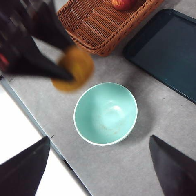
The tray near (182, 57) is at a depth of 383 millimeters.
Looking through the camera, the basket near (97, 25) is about 484 millimeters away.
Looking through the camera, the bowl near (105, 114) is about 385 millimeters away.
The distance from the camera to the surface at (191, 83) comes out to 355 millimeters.
